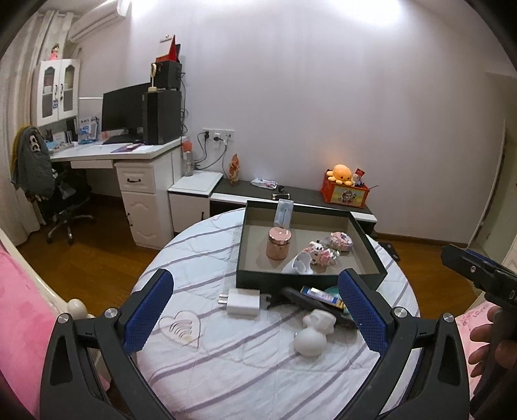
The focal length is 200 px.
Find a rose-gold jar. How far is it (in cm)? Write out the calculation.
Pixel: (277, 248)
Opposite edges: (275, 259), (281, 227)
Size in the image = √((281 − 275)² + (259 − 227)²) = 33 px
Actual size ≈ 6.6 cm
Depth = focal length × actual size / size in the image = 200 × 6.6 / 33 = 40.0 cm
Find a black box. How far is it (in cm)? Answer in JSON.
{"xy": [167, 78], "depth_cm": 98.2}
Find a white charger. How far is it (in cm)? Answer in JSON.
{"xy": [239, 301], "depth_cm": 28.2}
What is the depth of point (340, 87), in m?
1.148
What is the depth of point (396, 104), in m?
1.122
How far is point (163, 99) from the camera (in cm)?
103.3
